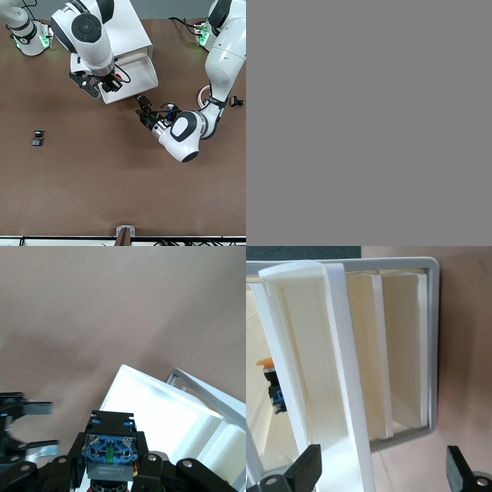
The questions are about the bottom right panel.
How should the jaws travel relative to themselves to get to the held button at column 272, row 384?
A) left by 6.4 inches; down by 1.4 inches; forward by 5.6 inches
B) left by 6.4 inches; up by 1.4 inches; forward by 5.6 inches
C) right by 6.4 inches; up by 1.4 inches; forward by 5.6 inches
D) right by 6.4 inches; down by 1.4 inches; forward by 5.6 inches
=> B
